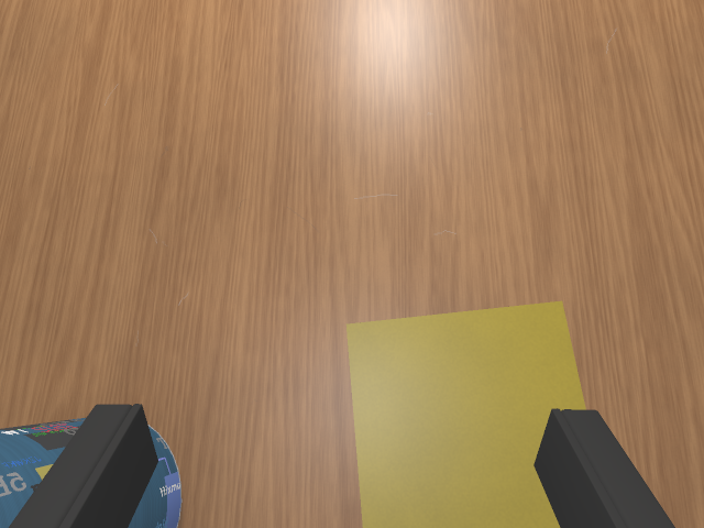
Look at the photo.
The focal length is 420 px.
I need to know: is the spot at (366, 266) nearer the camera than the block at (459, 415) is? no
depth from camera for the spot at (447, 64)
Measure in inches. roughly 8.6 in
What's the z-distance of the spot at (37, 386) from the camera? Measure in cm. roughly 21.2 cm
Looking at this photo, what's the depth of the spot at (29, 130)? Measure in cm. roughly 25.5 cm
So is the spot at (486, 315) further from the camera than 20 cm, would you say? no
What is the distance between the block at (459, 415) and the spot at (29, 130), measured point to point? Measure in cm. roughly 29.0 cm
